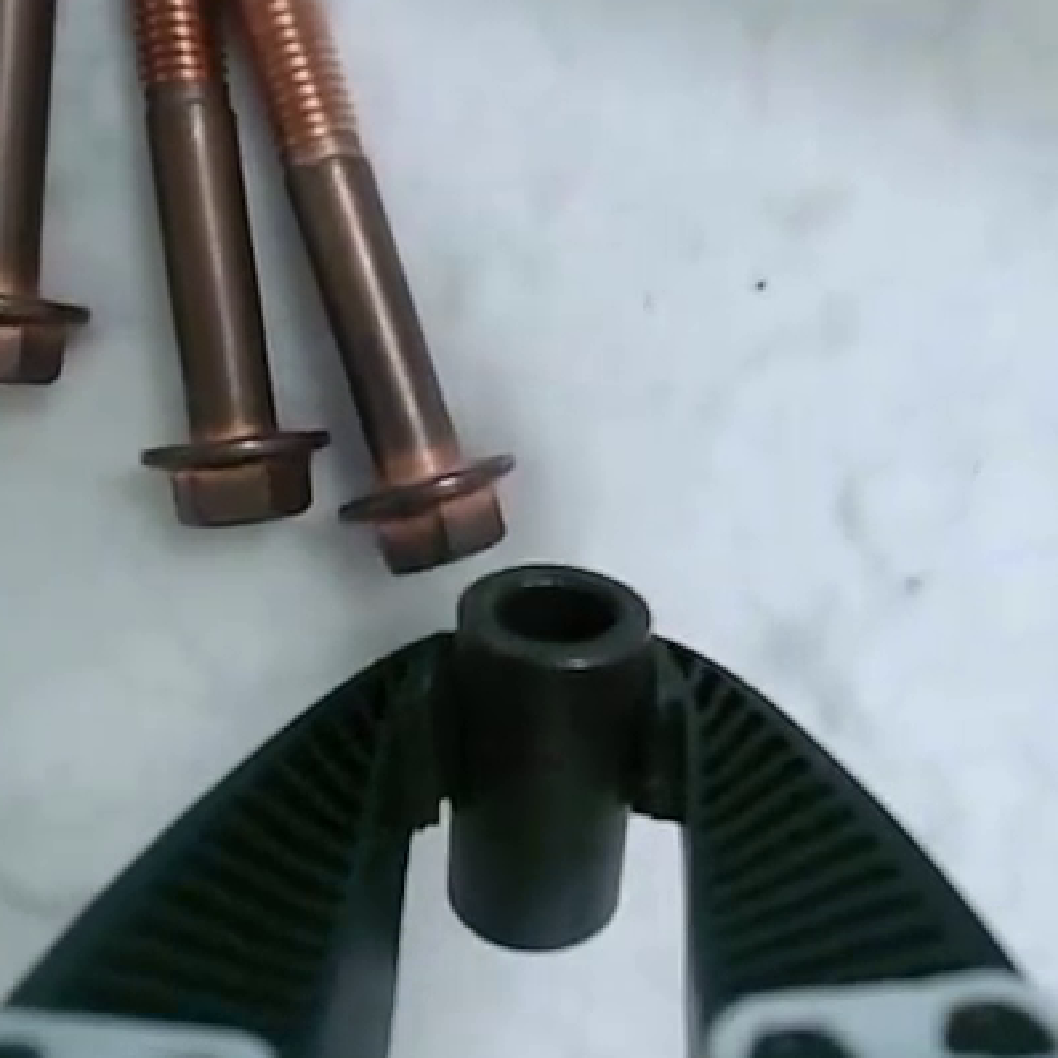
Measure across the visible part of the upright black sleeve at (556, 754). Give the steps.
Physical size: about 4.0 cm
Endpoints: (556, 567), (556, 950)
Apparent size = 950 - 567 = 383 px
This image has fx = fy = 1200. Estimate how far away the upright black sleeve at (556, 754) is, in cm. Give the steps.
Depth = focal length * physical size / apparent size = 1200 * 4.0 / 383 = 12.5 cm
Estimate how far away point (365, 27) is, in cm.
14.0
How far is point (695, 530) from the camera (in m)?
0.148
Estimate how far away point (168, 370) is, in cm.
14.6
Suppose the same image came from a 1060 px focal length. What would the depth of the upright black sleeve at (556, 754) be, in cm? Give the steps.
Depth = focal length * physical size / apparent size = 1060 * 4.0 / 383 = 11.1 cm
